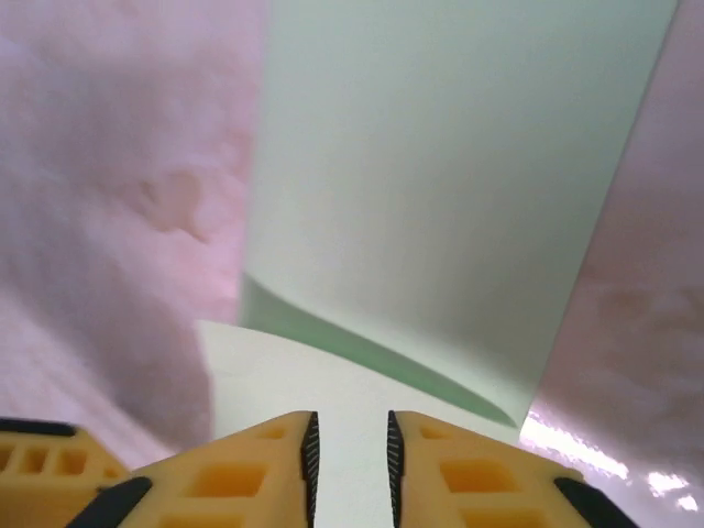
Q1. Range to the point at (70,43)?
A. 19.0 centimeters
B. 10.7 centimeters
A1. A

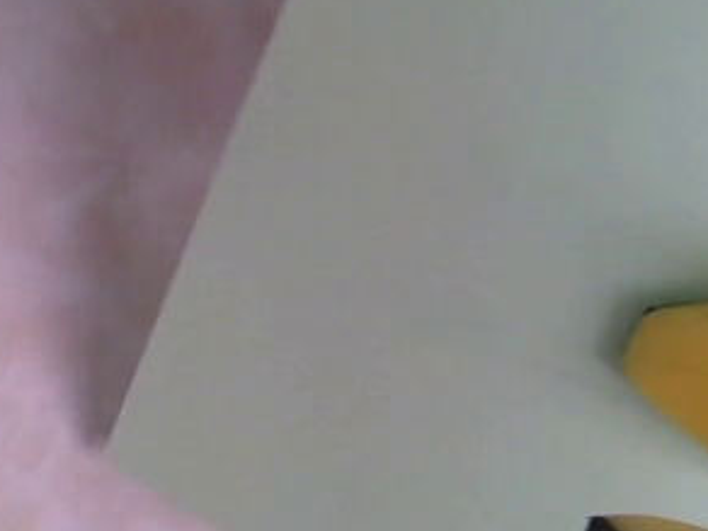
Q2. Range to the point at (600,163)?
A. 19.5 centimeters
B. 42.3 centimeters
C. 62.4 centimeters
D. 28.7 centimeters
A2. A

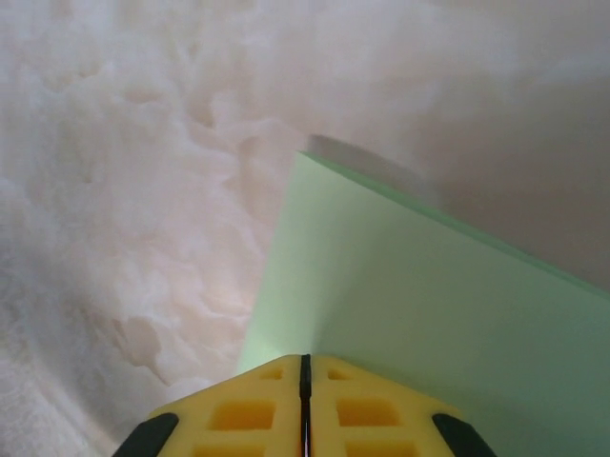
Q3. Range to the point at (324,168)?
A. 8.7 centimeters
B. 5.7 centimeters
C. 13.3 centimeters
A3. A

